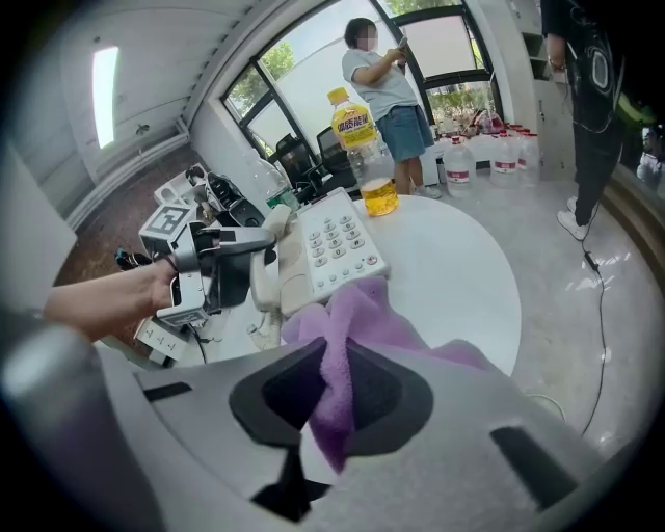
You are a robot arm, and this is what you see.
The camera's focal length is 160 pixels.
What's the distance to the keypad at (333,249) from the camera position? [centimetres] 22.3
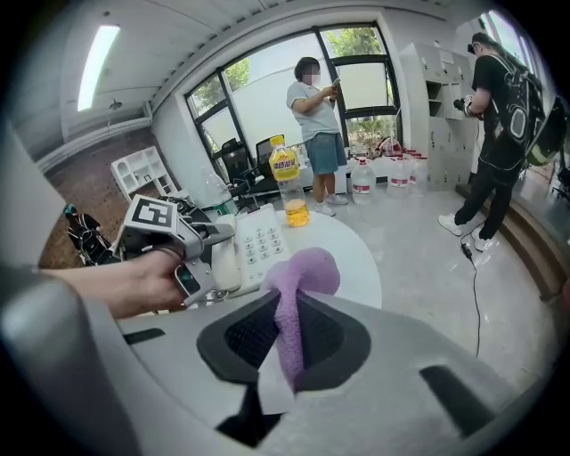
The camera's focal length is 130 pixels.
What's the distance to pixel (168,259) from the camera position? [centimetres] 13.2
